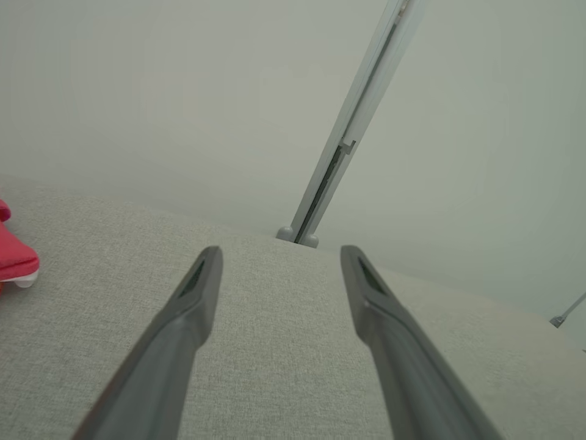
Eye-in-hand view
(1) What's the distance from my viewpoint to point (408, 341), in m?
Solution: Approx. 0.067 meters
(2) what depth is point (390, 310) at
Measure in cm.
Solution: Approx. 7.5 centimeters
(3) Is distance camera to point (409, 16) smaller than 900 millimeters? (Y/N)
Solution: Y
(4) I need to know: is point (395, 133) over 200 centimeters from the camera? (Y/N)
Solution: N
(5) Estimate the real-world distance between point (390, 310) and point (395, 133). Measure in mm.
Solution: Approx. 707 millimeters
